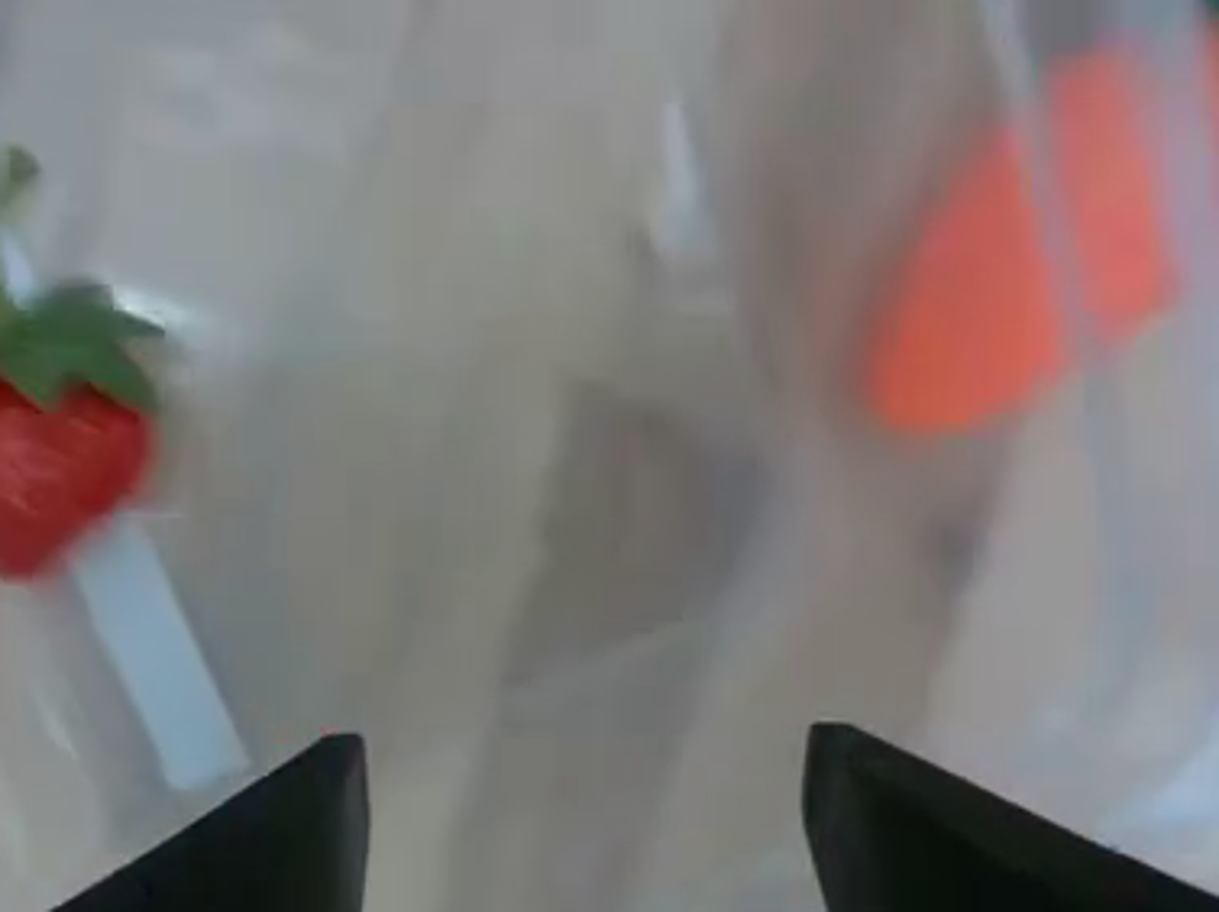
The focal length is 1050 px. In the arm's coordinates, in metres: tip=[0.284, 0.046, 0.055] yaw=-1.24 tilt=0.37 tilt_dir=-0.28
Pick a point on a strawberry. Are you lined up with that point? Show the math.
Strawberry: at (17, 386)
Where the gripper would land: (466, 692)
Gap right in the picture ≈ -0.060 m
Gap up in the picture ≈ 0.043 m
Picture right, in the arm's axes = (cos(yaw), sin(yaw)) = (cos(-1.24), sin(-1.24)) = (0.325, -0.946)
Picture up, in the arm's axes = (-sin(yaw), cos(yaw)) = (0.946, 0.325)
Move = gap right × picture right + gap up × picture up = -0.060 × (0.325, -0.946) + 0.043 × (0.946, 0.325) = (0.021, 0.071) m
Target = tip + move = (0.284, 0.046) + (0.021, 0.071) = (0.305, 0.117) m
Length of the move = √(0.021² + 0.071²) = 0.074 m
Lined up (within 0.02 m)? 0.074 ≥ 0.02, so no
